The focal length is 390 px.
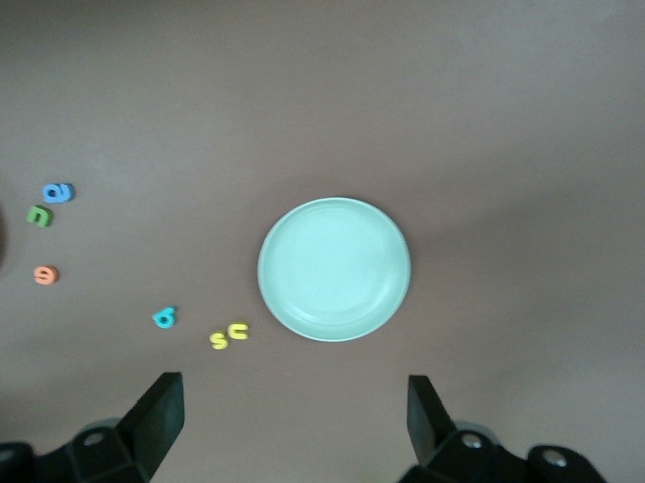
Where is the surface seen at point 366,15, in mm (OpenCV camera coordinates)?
(50, -275, 467)

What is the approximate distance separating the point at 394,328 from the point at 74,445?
1.618 ft

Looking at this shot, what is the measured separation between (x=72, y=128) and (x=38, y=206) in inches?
4.47

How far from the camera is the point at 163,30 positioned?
0.465 m

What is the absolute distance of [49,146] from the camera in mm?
492

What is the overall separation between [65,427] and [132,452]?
62.1 cm

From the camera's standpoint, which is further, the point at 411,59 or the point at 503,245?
the point at 503,245

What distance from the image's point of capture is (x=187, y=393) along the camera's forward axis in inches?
22.78

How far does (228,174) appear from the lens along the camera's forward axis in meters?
0.507

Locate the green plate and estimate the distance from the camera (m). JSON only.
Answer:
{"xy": [333, 269], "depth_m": 0.536}

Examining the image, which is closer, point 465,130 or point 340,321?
point 465,130

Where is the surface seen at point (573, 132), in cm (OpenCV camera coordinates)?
(32.5, -14.5, 50.4)

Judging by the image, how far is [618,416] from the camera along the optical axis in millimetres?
605

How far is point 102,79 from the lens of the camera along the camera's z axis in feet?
1.562

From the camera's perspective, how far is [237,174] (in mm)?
507

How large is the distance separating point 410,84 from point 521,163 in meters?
0.181

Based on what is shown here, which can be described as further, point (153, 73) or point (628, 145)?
point (628, 145)

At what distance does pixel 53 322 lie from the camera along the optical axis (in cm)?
54.6
